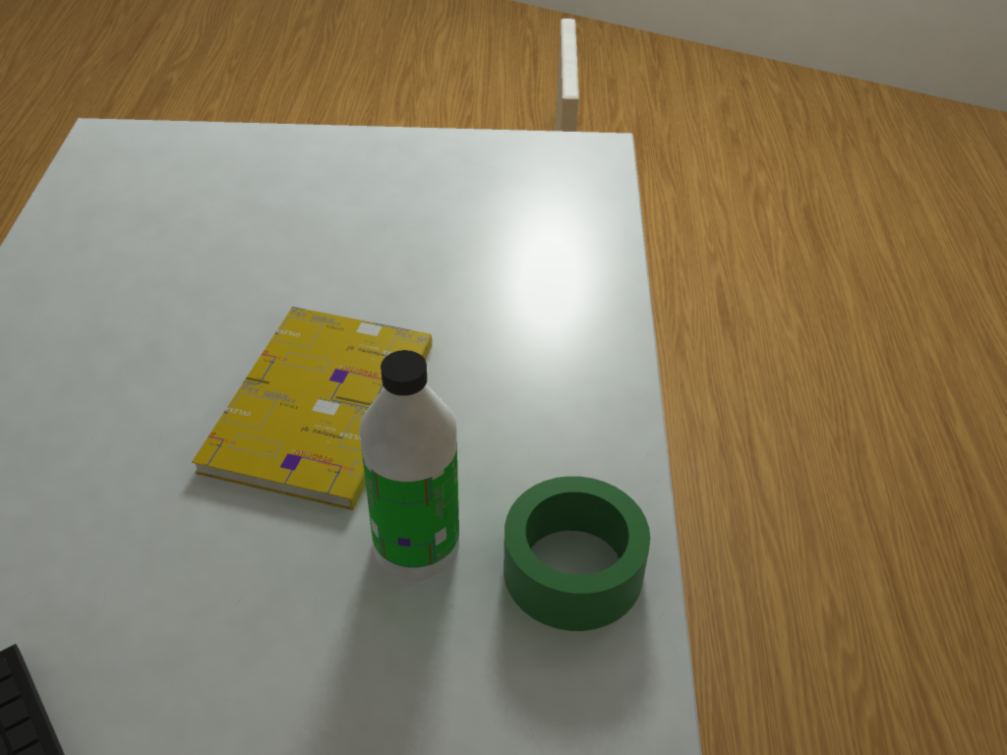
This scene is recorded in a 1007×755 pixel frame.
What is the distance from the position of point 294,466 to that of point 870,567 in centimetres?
107.4

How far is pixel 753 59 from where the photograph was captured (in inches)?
109.04

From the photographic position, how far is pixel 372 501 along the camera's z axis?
756 mm

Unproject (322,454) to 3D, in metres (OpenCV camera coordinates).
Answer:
(-0.150, 0.064, 0.868)

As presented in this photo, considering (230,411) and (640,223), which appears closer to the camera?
(230,411)

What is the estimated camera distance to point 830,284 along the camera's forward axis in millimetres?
2103

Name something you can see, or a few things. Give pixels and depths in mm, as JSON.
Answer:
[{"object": "bottle", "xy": [411, 471], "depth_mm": 711}]

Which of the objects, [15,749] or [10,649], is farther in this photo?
[10,649]

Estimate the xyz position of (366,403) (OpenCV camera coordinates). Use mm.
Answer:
(-119, 23, 910)

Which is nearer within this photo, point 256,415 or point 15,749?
point 15,749

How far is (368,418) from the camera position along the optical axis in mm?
716

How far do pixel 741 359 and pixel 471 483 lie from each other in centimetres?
117.8

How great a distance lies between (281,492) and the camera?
856mm

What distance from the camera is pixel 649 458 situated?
889 millimetres

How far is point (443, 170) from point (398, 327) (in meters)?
0.29

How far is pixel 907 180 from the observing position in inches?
93.42

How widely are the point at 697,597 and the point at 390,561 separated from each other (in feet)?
2.90

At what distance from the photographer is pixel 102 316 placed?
1010mm
